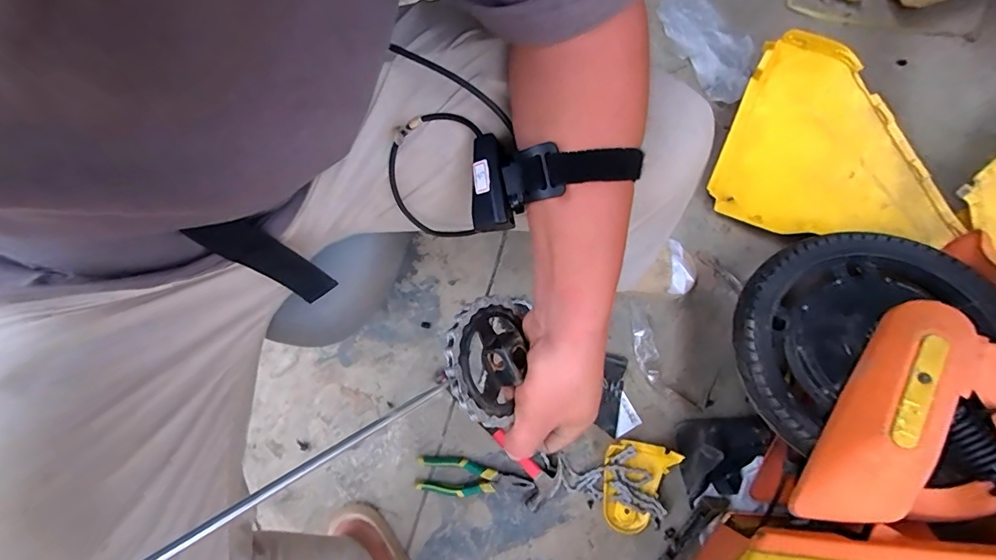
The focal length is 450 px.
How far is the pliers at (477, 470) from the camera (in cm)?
78.6
